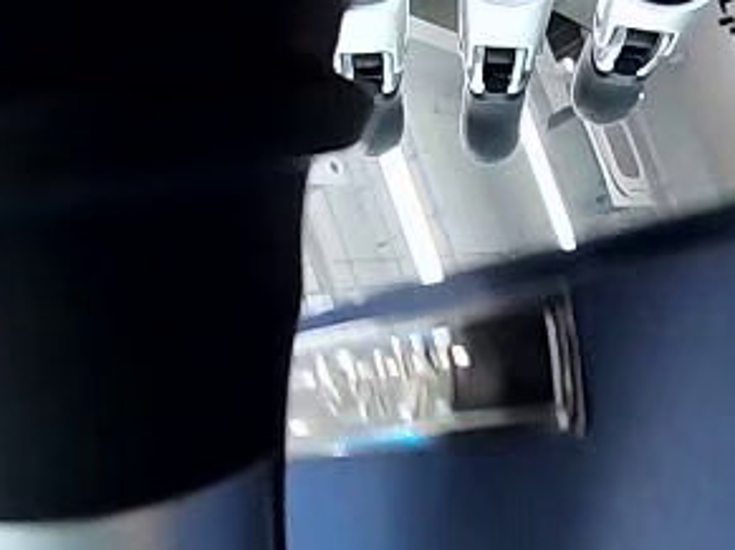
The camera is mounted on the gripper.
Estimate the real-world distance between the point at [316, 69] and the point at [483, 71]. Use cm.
around 12.2 cm
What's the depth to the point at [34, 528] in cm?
around 6.0 cm
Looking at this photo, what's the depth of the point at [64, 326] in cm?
around 5.6 cm
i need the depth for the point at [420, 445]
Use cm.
around 7.0 cm
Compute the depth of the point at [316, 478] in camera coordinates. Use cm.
around 7.7 cm
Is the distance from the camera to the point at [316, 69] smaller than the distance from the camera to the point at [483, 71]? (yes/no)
yes
